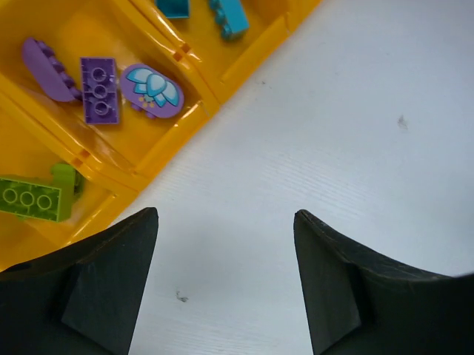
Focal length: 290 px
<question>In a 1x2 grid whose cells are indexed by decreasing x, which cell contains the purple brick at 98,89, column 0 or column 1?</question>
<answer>column 1</answer>
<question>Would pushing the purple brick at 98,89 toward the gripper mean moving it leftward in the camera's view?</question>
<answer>no</answer>
